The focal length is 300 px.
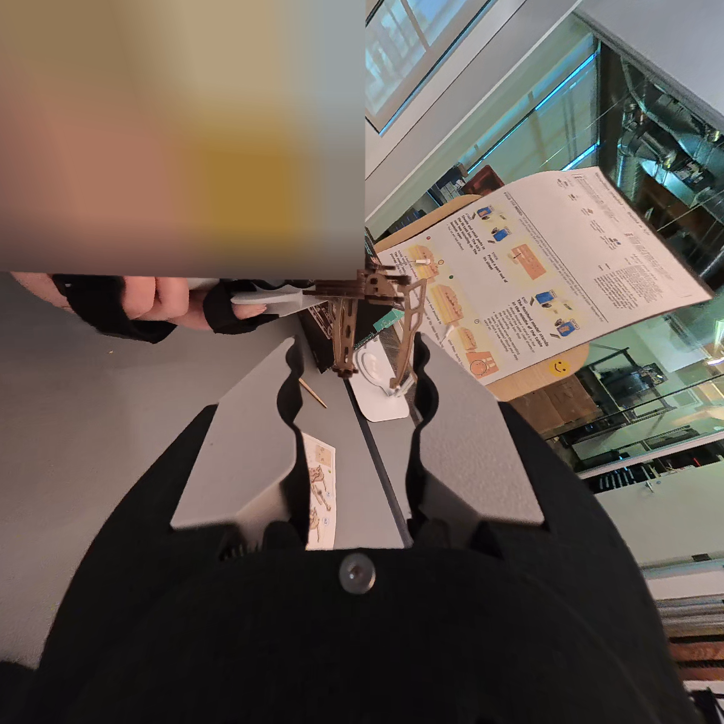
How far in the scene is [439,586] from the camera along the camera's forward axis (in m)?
0.049

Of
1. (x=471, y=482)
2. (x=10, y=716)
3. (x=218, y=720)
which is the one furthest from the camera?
(x=10, y=716)

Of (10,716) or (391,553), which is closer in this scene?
(391,553)

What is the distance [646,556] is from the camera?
9.877 feet

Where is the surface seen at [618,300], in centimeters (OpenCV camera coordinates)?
(34.1, -8.2, 40.5)

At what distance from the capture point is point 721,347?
4240mm

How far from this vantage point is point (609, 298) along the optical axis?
1.338 ft

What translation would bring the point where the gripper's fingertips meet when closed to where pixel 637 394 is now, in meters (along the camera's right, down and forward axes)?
(4.338, 0.521, 4.628)

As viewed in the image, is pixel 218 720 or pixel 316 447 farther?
pixel 316 447

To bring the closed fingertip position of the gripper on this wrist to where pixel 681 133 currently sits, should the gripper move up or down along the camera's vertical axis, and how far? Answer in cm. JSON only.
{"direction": "up", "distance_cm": 197.5}

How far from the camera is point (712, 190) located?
294.5cm

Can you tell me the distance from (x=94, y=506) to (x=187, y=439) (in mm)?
236

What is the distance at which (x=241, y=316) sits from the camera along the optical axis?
0.670 ft

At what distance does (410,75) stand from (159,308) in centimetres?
364.8

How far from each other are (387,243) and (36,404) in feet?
1.616

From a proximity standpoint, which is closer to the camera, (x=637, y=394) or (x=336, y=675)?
(x=336, y=675)

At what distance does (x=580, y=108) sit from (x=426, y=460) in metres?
5.472

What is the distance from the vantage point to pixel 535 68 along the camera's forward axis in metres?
2.701

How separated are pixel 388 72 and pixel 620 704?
367.5 cm

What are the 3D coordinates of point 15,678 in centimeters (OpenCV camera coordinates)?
(-19.0, 17.3, 16.6)

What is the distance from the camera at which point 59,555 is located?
0.207 meters

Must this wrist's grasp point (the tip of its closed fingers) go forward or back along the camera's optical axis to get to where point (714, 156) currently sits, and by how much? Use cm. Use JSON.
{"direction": "forward", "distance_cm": 236.6}

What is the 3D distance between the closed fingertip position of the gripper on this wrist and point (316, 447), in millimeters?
301

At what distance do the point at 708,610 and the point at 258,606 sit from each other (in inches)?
199.18

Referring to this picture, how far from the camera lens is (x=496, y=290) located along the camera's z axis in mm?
456

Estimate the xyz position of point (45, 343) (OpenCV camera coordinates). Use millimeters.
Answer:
(-270, -16, 259)

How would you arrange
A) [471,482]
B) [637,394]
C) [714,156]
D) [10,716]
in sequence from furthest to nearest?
[637,394] > [714,156] > [10,716] > [471,482]
